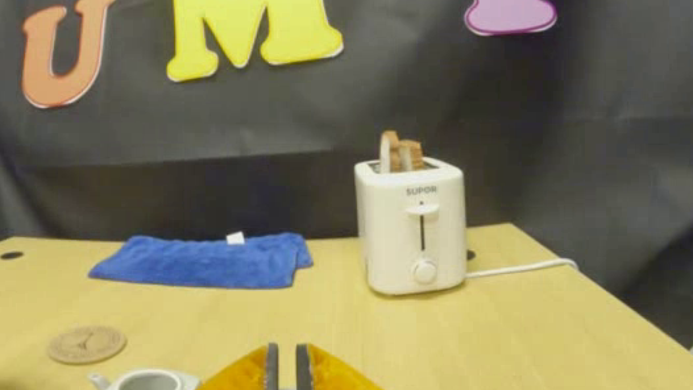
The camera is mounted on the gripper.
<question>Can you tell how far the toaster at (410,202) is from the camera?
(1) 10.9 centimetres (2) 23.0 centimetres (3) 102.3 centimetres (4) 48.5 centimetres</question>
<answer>4</answer>
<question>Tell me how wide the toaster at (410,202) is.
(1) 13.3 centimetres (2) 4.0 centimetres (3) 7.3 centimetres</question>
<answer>1</answer>
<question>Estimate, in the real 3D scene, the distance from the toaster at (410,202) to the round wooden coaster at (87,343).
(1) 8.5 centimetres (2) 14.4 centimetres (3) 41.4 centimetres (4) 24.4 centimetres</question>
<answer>3</answer>
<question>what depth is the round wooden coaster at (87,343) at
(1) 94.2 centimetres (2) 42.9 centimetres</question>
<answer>2</answer>
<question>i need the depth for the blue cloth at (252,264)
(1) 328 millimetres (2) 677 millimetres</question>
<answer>2</answer>
